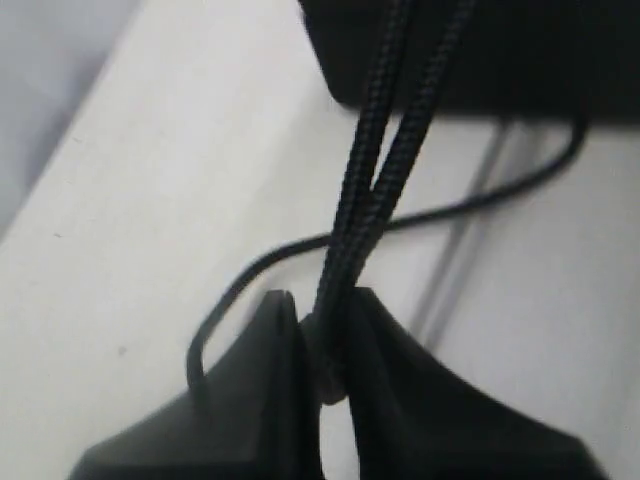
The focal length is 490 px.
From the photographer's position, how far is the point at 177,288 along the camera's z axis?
29.6 centimetres

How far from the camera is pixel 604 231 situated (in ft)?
0.777

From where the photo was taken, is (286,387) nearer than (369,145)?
Yes

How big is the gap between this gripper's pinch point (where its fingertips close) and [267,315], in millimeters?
26

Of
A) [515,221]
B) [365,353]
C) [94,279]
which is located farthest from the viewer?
[94,279]

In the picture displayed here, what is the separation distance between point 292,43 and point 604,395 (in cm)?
27.8

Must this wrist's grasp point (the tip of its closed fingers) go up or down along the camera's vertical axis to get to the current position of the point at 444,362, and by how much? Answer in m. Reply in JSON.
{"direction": "down", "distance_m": 0.037}

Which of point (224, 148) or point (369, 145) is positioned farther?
point (224, 148)

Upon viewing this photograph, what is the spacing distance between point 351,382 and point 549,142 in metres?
0.208

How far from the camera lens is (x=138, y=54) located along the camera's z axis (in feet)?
1.298

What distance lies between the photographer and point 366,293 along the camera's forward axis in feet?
0.367

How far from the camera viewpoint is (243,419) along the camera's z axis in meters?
0.064

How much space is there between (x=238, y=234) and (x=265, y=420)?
240 mm

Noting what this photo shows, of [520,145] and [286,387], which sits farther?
[520,145]

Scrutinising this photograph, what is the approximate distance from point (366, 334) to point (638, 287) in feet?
0.619

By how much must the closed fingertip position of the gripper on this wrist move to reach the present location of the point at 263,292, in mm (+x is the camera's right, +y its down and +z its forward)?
(-33, 11, 159)

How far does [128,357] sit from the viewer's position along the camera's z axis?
28.6 centimetres

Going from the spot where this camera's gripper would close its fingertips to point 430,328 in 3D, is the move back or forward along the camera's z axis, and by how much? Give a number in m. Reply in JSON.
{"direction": "forward", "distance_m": 0.123}

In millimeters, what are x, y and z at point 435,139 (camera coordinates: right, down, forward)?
(68, -45, 284)

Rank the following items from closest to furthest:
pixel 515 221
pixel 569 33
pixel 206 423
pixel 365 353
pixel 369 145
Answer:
1. pixel 206 423
2. pixel 365 353
3. pixel 369 145
4. pixel 569 33
5. pixel 515 221

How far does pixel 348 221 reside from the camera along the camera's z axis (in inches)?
4.45

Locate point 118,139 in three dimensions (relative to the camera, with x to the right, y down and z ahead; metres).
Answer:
(-0.147, -0.057, 0.364)

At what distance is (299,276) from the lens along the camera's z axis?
27.6cm

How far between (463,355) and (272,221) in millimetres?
131

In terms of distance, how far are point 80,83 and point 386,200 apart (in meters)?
0.341

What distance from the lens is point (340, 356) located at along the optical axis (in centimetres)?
11.7

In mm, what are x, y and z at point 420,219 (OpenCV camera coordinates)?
(55, 1, 266)
